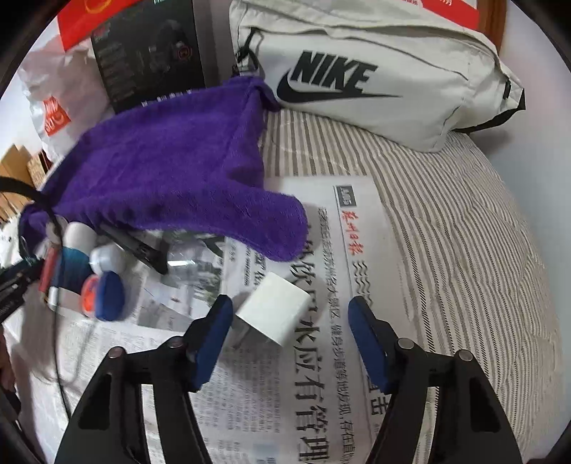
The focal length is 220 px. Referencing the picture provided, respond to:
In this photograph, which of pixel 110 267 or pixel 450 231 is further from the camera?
pixel 450 231

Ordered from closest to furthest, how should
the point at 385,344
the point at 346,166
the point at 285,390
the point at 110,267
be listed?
1. the point at 385,344
2. the point at 285,390
3. the point at 110,267
4. the point at 346,166

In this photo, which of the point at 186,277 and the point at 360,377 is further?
the point at 186,277

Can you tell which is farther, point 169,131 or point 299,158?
point 169,131

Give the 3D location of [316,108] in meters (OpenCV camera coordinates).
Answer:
(0.032, -0.162, 0.228)

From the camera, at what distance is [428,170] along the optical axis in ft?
0.649

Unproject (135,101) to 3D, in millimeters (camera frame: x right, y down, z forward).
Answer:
(-293, -268, 273)

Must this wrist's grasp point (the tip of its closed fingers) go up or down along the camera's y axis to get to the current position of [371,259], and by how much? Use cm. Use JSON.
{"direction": "up", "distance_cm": 2.6}

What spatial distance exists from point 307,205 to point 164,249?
4.44 inches

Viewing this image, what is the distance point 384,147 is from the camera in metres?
0.215

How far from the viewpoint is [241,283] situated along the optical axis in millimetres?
132

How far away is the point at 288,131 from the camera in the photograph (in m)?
0.225

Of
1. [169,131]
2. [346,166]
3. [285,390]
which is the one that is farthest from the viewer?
[169,131]

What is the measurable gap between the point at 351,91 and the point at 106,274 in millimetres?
278

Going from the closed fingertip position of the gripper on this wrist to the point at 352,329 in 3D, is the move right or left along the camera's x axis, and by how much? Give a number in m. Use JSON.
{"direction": "right", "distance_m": 0.032}

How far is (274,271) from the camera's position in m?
0.136

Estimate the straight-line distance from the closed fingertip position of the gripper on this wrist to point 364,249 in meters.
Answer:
0.059

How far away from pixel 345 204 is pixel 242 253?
0.082 metres

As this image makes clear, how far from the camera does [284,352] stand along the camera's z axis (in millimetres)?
109

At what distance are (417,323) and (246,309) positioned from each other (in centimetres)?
10.4

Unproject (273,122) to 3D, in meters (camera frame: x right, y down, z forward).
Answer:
(-0.020, -0.147, 0.239)

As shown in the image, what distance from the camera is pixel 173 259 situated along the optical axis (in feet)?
0.463

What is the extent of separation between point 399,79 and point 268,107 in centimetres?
16.7

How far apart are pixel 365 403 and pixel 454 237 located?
15.1cm

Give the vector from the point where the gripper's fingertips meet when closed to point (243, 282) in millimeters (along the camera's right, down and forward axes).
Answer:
(-30, -12, 3)

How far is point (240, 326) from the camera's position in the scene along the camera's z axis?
0.118 m

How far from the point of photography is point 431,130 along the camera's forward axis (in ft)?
0.605
